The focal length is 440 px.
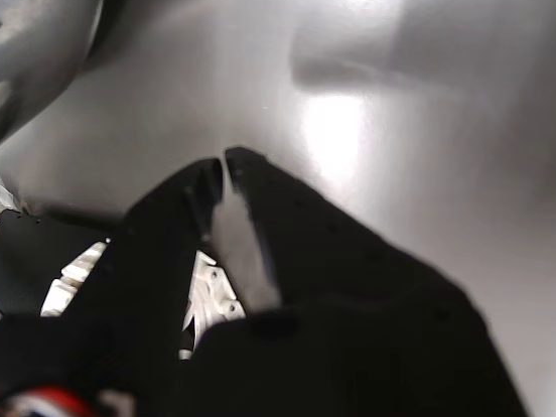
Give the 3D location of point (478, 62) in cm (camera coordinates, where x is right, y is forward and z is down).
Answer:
(5.3, 9.7, -3.7)

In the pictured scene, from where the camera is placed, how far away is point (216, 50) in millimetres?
137

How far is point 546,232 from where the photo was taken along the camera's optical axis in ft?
0.378

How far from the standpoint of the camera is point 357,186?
0.480 ft

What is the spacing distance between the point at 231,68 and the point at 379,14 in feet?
0.185

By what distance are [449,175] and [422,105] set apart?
24 mm

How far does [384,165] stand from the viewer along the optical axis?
0.135 metres

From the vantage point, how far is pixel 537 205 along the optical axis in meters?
0.113

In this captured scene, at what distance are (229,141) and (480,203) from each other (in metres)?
0.094

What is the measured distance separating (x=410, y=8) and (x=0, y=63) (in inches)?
4.53

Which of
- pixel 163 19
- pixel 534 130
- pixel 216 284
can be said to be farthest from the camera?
pixel 216 284

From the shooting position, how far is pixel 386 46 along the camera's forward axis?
0.109 metres

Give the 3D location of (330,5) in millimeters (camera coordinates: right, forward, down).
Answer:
(15, 108, -56)

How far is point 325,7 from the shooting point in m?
0.109

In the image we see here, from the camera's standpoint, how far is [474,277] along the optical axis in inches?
5.63

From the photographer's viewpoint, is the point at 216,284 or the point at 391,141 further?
the point at 216,284

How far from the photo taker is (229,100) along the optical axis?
0.149 meters

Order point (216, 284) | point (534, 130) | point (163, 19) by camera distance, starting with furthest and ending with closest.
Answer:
point (216, 284) > point (163, 19) > point (534, 130)

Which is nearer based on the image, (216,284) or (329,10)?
(329,10)

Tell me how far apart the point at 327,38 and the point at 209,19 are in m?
0.041

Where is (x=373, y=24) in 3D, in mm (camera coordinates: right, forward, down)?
(26, 106, -49)
